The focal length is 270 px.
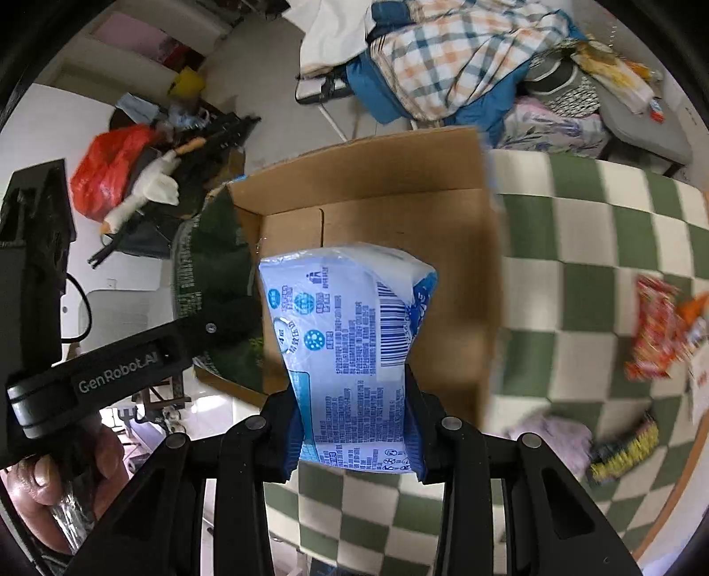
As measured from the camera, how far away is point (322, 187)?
1.016ft

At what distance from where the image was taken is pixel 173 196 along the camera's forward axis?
118.8 cm

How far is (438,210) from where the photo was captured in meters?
0.291

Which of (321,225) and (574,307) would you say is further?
(321,225)

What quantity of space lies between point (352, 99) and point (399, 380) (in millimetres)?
1613

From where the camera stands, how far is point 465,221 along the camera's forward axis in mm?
278

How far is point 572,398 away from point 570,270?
0.144m

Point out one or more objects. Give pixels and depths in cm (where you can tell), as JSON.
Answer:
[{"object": "red snack bag", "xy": [656, 328]}, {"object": "green pack", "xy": [213, 275]}, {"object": "pale purple cloth", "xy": [554, 434], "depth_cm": 19.8}, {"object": "yellow-black pack", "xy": [625, 452]}, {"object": "green-and-white checkered cloth", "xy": [598, 248]}, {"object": "light blue tissue pack", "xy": [346, 337], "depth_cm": 8.8}]

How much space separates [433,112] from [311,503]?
3.329 feet

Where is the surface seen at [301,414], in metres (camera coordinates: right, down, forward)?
(-0.018, 0.042, 0.094)

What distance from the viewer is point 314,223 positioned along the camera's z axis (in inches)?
14.34

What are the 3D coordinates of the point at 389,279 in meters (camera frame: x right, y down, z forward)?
(0.012, -0.007, 0.086)

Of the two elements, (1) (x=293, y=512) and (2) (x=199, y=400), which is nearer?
(1) (x=293, y=512)

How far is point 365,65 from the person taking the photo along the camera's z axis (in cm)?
61.2

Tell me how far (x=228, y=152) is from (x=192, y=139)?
0.271 metres

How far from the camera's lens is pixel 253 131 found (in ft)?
5.135

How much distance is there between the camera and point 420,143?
0.211m

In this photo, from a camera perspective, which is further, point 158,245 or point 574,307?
point 158,245
